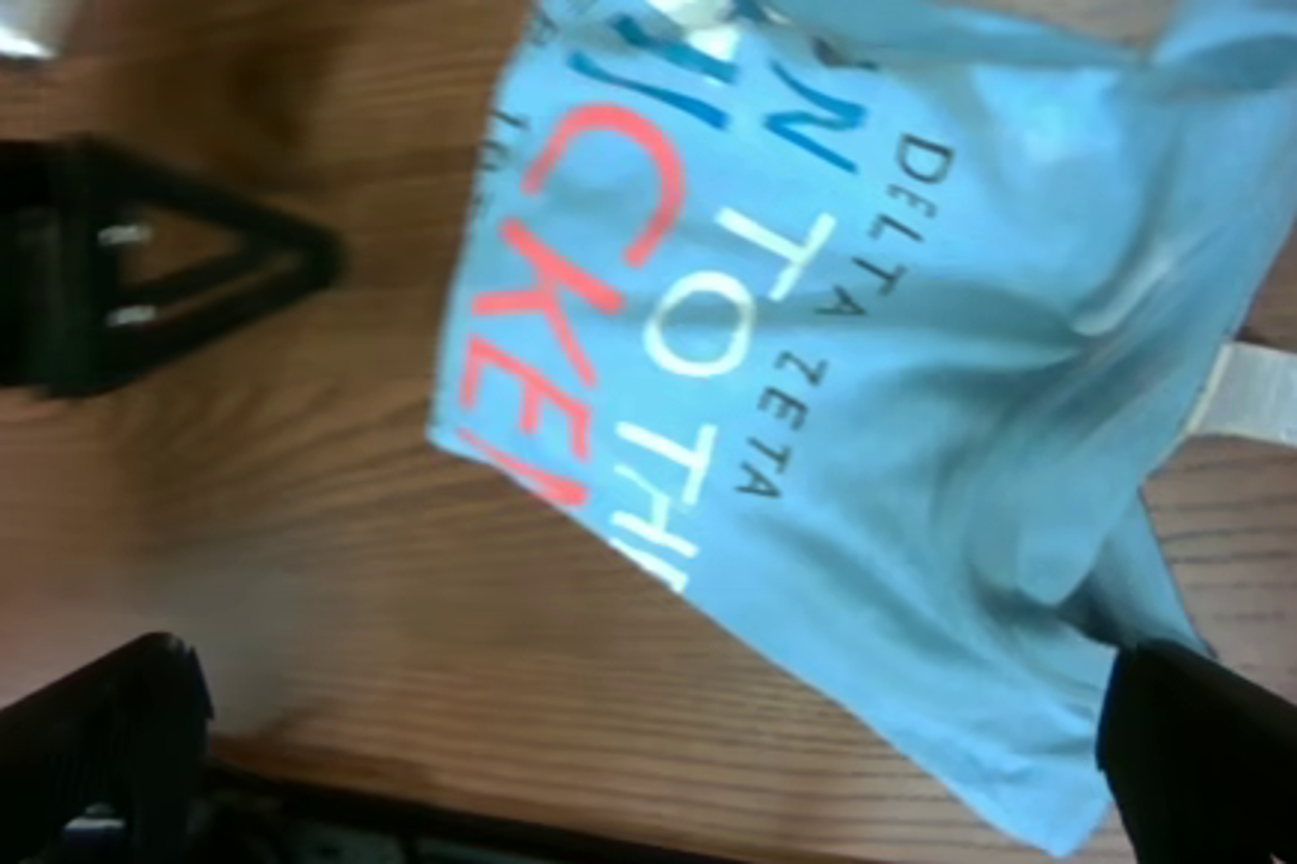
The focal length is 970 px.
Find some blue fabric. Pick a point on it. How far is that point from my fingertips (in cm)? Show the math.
Where the fingertips would meet: pixel (651, 688), depth ~ 9.5 cm
Blue fabric: pixel (856, 426), depth ~ 29.5 cm
Forward = object depth - fingertip depth = 29.5 - 9.5 = 20.0 cm
Right of the fingertips ~ 6.2 cm
Down from the fingertips ~ -0.7 cm
Distance = sqrt(forward**2 + right**2 + down**2) = sqrt(20.0**2 + 6.2**2 + (-0.7)**2) = 21.0 cm
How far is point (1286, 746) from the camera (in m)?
0.070
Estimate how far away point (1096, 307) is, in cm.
26.8
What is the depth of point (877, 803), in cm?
35.6
